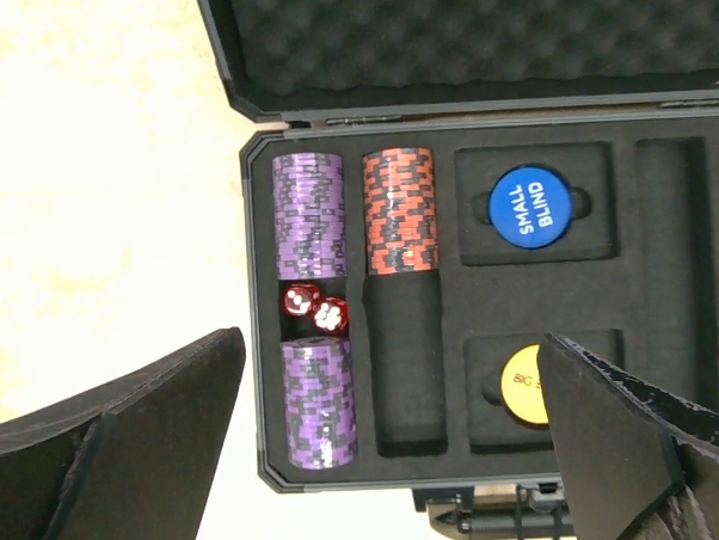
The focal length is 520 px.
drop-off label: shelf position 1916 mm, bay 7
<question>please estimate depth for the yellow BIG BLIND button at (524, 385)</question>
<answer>31 centimeters</answer>
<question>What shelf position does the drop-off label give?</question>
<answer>1916 mm</answer>
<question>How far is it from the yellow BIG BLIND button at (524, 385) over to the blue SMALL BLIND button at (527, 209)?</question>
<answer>11 centimeters</answer>
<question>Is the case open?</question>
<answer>Yes, the case is open.</answer>
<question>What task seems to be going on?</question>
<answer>The gripper seems to be packing or unpacking a poker set in a foam-lined case.</answer>
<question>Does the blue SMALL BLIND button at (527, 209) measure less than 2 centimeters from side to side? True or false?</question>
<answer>false</answer>
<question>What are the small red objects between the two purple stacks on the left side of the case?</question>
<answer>They are a pair of red dice with white dots.</answer>
